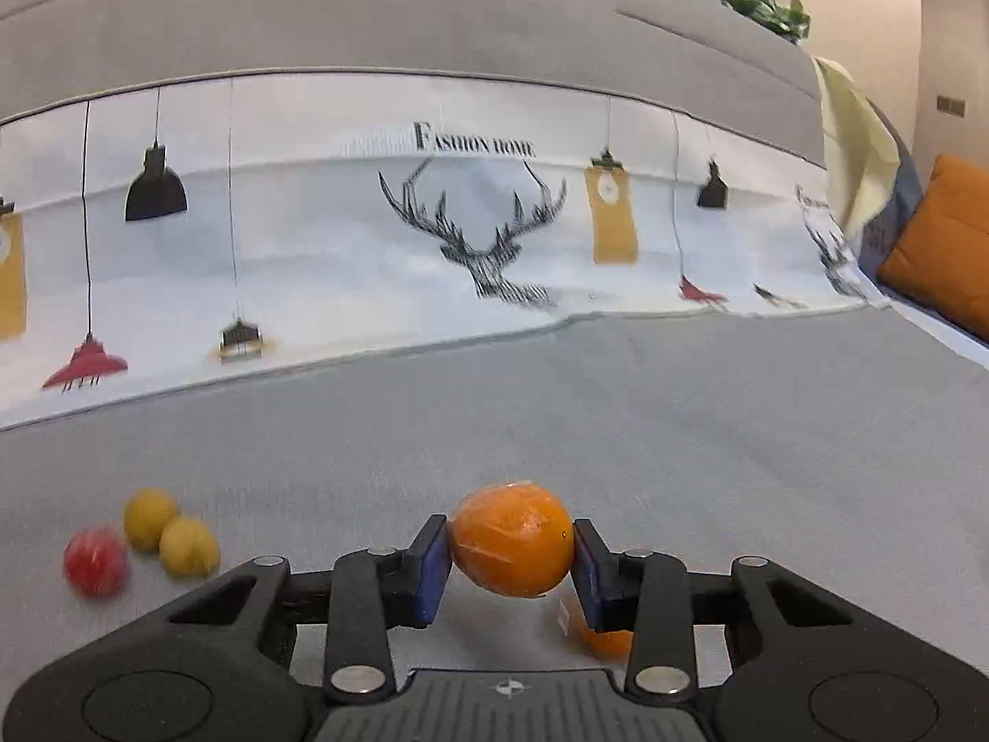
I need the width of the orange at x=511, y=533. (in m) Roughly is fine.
About 0.03 metres across.
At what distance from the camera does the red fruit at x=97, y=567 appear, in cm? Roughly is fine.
Roughly 15 centimetres from the viewpoint.
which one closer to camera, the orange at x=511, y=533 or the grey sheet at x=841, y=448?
The orange is in front.
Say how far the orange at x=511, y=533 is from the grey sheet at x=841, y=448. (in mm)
approx 281 millimetres
